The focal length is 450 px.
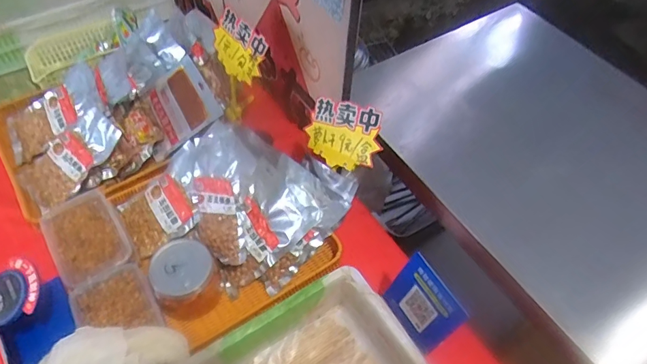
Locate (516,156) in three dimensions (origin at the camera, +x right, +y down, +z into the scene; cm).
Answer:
(38.9, -5.1, 90.0)

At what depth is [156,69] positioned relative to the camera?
987 millimetres

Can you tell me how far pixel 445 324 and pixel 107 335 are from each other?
1.549 feet

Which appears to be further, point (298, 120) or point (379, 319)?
point (298, 120)

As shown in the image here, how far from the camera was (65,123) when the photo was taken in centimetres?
92.2

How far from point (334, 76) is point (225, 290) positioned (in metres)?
0.425

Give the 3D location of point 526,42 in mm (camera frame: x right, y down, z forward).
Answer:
(524, -359, 1153)

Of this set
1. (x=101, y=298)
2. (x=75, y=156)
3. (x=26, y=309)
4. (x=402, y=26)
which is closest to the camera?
(x=26, y=309)

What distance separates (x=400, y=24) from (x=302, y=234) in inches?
88.18

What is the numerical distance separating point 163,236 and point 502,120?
0.749 metres

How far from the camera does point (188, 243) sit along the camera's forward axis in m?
0.705

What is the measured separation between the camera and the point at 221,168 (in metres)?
0.749

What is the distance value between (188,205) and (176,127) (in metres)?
0.192

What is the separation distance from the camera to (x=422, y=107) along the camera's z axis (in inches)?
39.23

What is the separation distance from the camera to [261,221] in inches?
30.45

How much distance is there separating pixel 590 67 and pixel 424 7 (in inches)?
73.92

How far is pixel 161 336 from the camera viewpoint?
63.7 centimetres

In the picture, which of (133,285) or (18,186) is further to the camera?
(18,186)

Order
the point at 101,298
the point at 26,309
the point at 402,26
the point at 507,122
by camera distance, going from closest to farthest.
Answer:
the point at 26,309, the point at 101,298, the point at 507,122, the point at 402,26

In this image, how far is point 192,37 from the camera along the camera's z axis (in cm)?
100.1

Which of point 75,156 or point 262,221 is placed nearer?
point 262,221

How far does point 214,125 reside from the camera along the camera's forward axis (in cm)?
87.3

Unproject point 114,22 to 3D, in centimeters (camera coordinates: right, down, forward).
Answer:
(-52.9, -40.3, 113.3)
